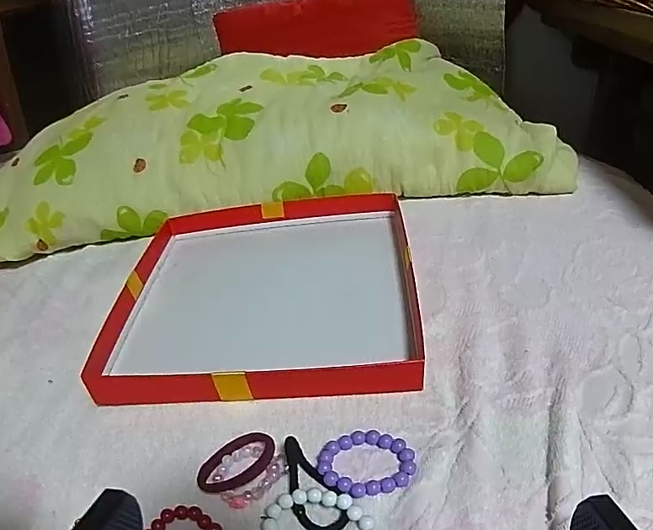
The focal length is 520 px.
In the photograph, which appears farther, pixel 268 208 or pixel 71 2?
pixel 71 2

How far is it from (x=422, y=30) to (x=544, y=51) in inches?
11.11

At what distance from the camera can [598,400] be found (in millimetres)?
335

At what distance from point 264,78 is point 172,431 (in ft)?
1.931

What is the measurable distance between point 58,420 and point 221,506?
0.179 metres

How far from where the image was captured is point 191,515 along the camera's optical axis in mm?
290

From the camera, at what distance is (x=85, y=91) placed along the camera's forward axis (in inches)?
44.74

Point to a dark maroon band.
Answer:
(236, 464)

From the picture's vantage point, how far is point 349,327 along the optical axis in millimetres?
423

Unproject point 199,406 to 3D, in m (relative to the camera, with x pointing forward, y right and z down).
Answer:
(0.372, -0.097, 0.105)

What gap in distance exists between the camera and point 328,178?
1.981 ft

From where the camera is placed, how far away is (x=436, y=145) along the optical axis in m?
0.596

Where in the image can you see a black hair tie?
(294,458)

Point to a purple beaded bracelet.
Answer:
[370, 464]

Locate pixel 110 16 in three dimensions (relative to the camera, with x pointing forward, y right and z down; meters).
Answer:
(1.037, -0.500, -0.596)

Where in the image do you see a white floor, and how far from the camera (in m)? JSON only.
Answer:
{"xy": [273, 304], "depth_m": 0.460}

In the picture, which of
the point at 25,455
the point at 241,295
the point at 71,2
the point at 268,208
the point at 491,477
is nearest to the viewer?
the point at 491,477

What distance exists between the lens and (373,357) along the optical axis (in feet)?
1.286

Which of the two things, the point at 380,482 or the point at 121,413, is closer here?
the point at 380,482

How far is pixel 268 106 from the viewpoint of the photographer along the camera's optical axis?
2.137ft

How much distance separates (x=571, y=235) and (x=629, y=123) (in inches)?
28.60
